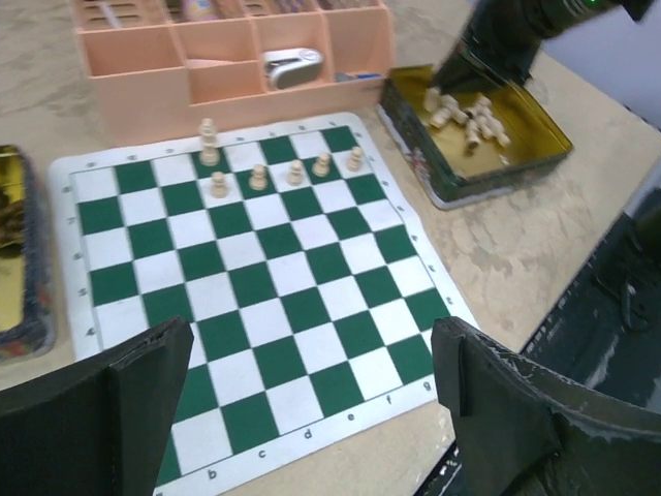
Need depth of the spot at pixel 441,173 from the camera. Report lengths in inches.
Its depth is about 17.8 in.
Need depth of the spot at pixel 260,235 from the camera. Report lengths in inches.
Its depth is about 16.8 in.
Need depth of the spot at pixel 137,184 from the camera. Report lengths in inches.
Its depth is about 17.0 in.
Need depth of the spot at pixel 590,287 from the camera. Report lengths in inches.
Its depth is about 18.1 in.
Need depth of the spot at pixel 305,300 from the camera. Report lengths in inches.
Its depth is about 15.8 in.
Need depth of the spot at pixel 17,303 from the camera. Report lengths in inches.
Its depth is about 14.0 in.
